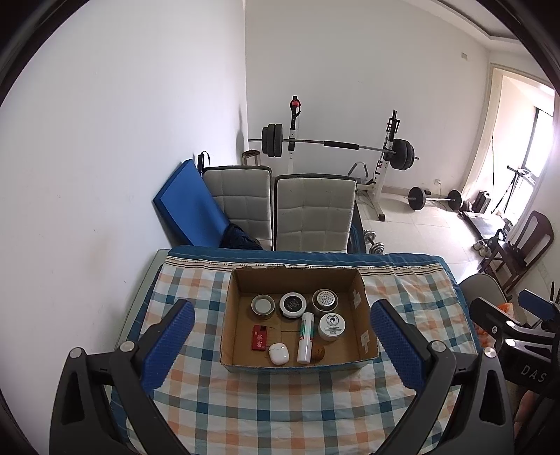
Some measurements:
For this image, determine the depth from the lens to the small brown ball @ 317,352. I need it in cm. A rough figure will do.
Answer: 46cm.
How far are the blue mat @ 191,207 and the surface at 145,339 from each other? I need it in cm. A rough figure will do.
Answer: 89cm.
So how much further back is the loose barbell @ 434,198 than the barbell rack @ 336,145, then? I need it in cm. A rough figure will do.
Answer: 47cm.
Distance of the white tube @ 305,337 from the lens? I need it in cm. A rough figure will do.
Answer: 49cm.
